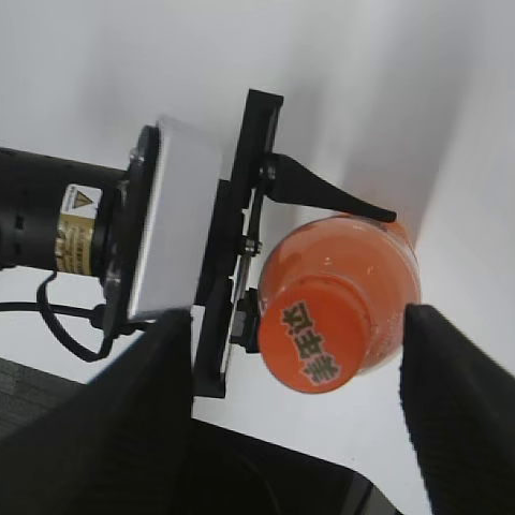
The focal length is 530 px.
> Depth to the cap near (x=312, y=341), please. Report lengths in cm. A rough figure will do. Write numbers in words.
fourteen centimetres
